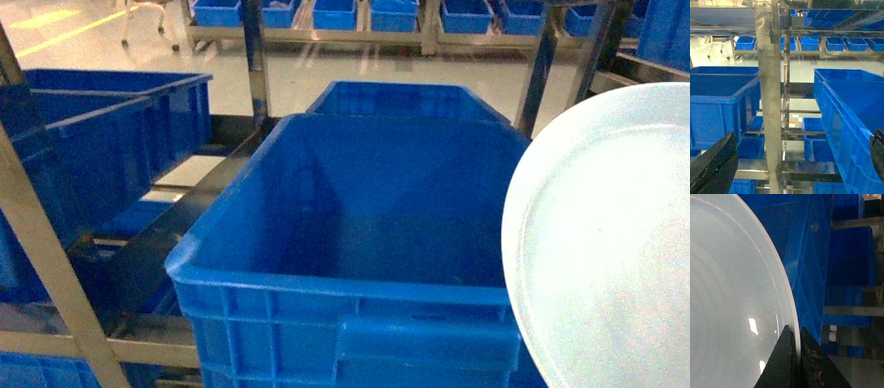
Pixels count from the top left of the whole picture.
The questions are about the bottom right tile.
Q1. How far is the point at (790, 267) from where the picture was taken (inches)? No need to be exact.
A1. Around 9 in.

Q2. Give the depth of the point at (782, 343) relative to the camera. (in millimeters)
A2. Around 84 mm.

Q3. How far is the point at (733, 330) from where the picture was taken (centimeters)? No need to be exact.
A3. Around 12 cm.

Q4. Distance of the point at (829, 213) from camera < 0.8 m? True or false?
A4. True.

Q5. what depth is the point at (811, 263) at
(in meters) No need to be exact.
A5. Around 0.31 m.

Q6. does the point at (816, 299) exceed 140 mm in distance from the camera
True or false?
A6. True.

